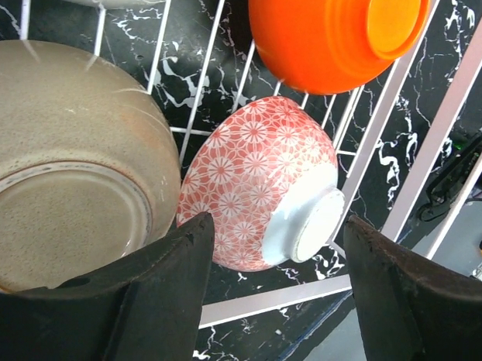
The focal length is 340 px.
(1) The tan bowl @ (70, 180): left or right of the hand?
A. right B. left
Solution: B
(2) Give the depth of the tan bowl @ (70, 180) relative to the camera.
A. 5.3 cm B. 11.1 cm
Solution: B
